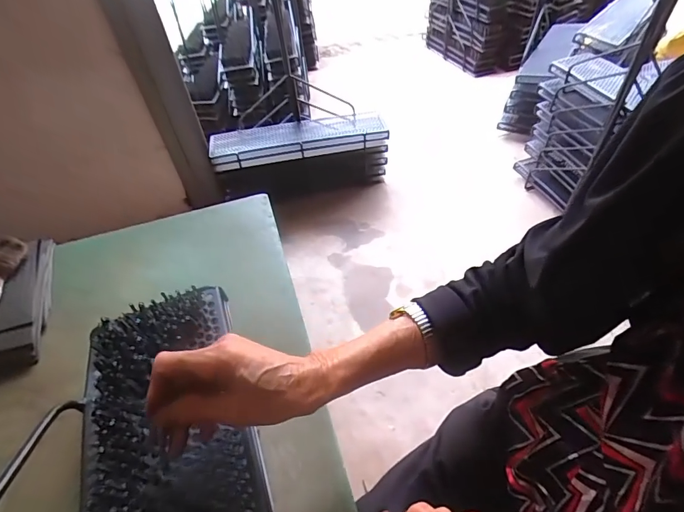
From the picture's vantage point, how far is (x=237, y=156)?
1396mm

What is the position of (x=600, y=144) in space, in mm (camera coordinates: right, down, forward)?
(723, -312, 1139)

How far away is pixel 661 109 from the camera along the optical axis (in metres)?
0.196

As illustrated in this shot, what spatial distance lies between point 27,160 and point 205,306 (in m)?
1.285

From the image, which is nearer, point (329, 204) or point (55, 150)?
point (55, 150)

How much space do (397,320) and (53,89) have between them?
4.197 ft

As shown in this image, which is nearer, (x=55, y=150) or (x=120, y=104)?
(x=120, y=104)

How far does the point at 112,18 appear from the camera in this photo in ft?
3.457

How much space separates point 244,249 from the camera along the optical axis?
605 millimetres

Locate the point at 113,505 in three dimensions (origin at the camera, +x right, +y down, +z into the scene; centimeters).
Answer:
(-17.8, 19.5, 31.7)

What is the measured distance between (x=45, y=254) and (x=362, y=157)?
1.085 meters

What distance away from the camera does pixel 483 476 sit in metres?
0.386

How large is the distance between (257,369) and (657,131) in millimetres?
285

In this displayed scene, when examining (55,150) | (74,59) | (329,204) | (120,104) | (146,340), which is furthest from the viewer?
(329,204)

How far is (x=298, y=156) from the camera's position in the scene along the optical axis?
1435 mm

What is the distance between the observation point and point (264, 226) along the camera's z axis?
2.078 ft

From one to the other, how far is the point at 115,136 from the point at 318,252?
2.464ft

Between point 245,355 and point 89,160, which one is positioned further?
point 89,160

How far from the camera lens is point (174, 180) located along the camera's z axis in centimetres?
146.0

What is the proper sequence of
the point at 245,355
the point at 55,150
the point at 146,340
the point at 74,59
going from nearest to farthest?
1. the point at 245,355
2. the point at 146,340
3. the point at 74,59
4. the point at 55,150

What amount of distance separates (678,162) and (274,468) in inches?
15.90

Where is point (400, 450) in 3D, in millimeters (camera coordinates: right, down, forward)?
(140, 463, 969)

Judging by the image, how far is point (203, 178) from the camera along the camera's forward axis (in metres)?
1.462
